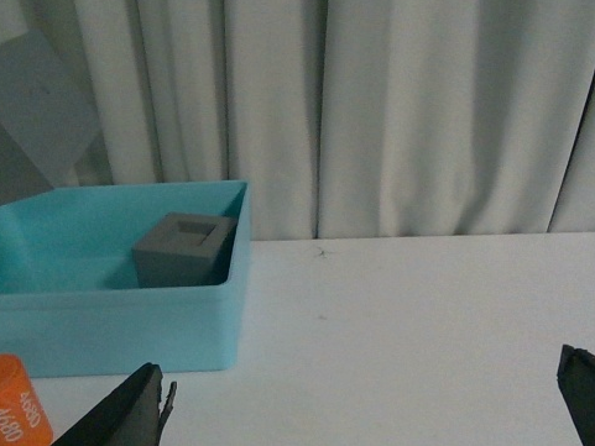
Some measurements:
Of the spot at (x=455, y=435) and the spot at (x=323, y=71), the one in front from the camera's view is the spot at (x=455, y=435).
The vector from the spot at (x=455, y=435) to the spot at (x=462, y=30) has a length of 17.2 inches.
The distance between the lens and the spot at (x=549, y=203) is 26.3 inches.
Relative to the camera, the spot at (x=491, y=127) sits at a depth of 24.7 inches.
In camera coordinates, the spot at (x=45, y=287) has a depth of 23.7 inches.
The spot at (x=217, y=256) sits 19.8 inches from the camera.
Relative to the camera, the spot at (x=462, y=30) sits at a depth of 22.5 inches.
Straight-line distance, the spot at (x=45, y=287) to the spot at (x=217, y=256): 10.0 inches.
